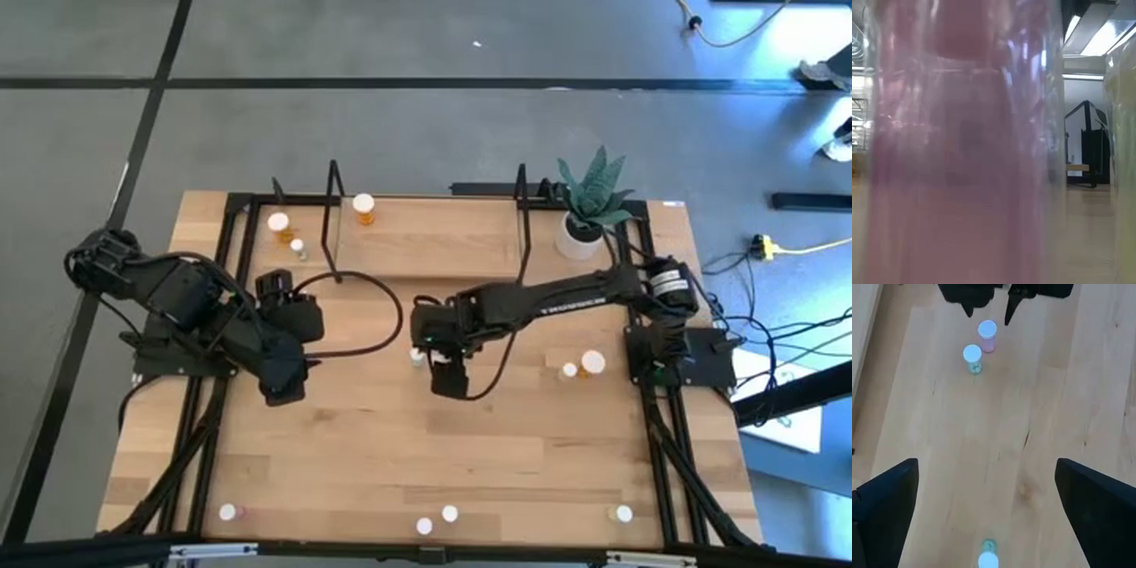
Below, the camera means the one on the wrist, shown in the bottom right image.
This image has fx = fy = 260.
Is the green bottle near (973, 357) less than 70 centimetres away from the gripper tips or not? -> yep
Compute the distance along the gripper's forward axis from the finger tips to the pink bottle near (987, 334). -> 29.9 centimetres
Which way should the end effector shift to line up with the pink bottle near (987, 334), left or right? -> right
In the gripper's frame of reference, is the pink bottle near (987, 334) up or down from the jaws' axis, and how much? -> up 5.8 centimetres
